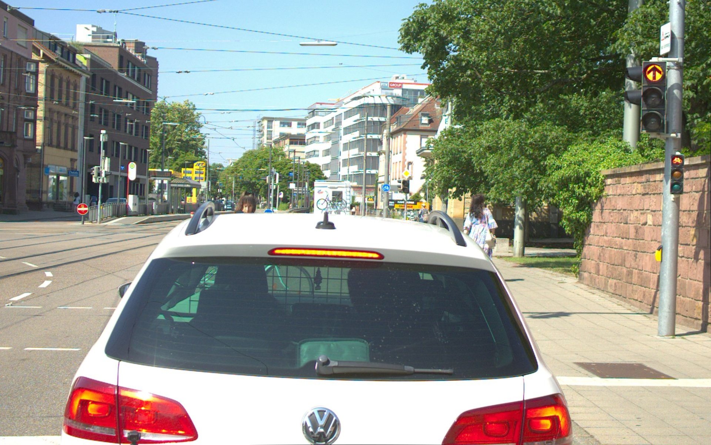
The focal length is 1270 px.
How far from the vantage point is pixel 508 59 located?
83.5 feet

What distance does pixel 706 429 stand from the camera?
327 inches

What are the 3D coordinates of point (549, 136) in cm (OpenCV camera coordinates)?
(593, -244, 3823)

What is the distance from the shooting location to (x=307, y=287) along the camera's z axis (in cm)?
385

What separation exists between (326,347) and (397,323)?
0.77 ft

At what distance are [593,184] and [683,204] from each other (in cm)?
751

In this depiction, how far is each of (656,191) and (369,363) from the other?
15.3 meters

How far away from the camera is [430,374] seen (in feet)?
12.2

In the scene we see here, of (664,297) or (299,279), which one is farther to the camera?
(664,297)

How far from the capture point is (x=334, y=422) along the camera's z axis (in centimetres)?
358

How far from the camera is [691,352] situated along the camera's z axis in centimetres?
1320

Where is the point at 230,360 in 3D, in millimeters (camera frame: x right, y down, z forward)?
(-371, 426, 3826)

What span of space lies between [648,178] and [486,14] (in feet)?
26.8

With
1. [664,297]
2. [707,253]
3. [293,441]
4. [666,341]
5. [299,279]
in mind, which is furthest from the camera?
[664,297]

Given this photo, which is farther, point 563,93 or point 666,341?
point 563,93

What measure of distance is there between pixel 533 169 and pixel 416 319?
3660cm

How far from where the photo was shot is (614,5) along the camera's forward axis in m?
27.1

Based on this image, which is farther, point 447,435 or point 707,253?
point 707,253

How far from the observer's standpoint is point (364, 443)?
356 cm

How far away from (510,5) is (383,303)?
22460mm

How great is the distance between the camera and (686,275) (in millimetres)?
16665

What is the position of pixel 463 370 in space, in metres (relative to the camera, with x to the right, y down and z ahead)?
(0.32, 0.44, 3.70)

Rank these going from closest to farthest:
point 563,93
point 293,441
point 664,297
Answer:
point 293,441 → point 664,297 → point 563,93
